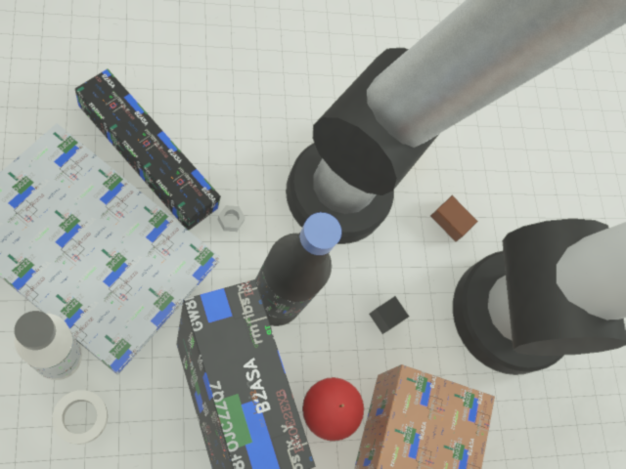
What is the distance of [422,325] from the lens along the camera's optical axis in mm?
780

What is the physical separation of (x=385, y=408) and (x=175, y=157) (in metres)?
0.342

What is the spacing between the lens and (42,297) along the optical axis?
0.684 m

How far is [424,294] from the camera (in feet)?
2.601

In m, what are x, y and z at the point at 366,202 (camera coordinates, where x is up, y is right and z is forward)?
(0.035, 0.058, 0.748)

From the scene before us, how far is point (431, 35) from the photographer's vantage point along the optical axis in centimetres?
50.1

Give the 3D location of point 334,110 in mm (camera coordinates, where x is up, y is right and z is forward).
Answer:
(108, 18, 600)

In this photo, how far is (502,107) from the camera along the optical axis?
902 millimetres

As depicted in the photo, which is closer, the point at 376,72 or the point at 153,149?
the point at 376,72

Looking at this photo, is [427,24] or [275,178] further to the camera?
[427,24]

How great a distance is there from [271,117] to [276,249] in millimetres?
263

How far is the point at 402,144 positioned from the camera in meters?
0.591

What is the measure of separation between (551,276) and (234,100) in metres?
0.414

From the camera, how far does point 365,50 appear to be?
0.885 m

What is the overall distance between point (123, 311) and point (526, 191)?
50.9cm

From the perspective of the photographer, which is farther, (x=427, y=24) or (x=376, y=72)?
(x=427, y=24)

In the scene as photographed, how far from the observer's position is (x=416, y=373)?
0.675 metres
